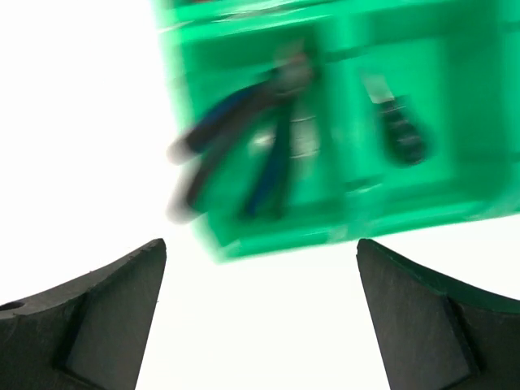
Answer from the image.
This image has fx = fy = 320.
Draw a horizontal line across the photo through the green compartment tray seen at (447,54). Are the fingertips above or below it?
below

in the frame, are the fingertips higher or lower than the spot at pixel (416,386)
higher

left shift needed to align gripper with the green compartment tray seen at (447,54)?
no

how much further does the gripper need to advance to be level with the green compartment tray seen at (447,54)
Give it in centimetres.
19.2cm

